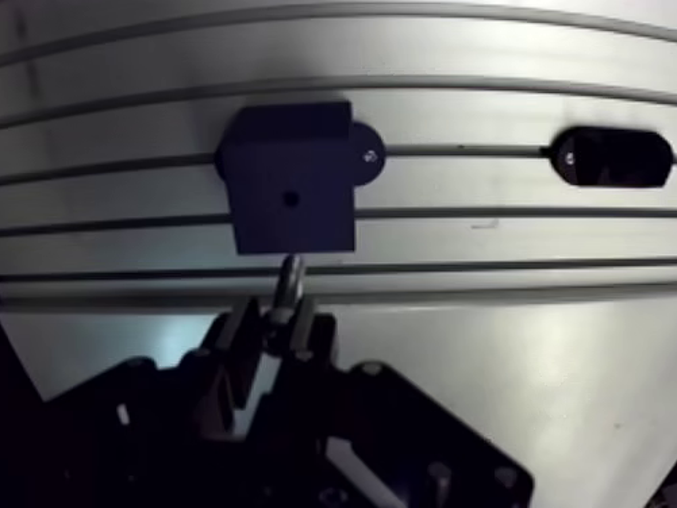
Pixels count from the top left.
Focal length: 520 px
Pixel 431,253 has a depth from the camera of 40.1cm.
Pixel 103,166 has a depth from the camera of 37.1cm.
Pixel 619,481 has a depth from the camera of 57.7cm.
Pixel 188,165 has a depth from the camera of 36.5cm.
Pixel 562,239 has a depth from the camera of 39.0cm.
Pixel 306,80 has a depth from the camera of 33.3cm.
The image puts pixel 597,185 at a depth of 33.7cm.
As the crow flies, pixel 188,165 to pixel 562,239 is 29.6cm.
